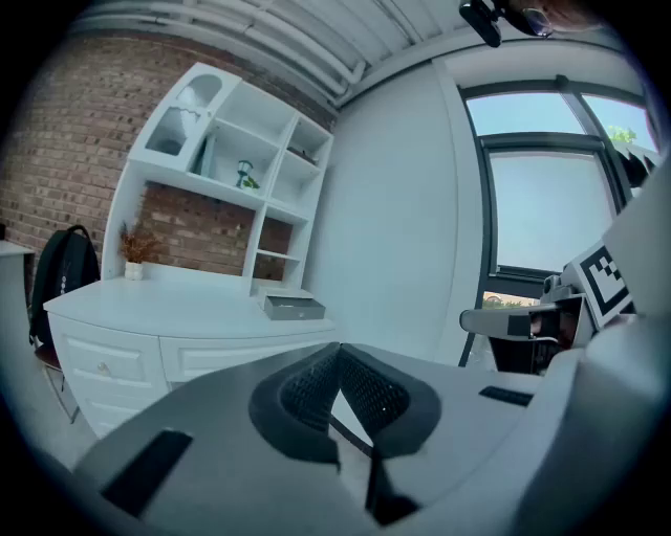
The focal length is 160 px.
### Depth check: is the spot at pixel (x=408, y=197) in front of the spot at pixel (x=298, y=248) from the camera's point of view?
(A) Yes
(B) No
(A) Yes

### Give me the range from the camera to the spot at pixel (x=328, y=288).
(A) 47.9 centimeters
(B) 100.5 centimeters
(B) 100.5 centimeters

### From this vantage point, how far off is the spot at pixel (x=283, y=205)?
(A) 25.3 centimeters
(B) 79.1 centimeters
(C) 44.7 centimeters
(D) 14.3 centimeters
(B) 79.1 centimeters

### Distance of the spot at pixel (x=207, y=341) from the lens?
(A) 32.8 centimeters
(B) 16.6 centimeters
(A) 32.8 centimeters

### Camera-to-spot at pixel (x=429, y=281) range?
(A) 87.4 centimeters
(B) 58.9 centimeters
(B) 58.9 centimeters

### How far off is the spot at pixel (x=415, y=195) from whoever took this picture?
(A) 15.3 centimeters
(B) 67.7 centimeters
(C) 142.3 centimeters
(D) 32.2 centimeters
(B) 67.7 centimeters

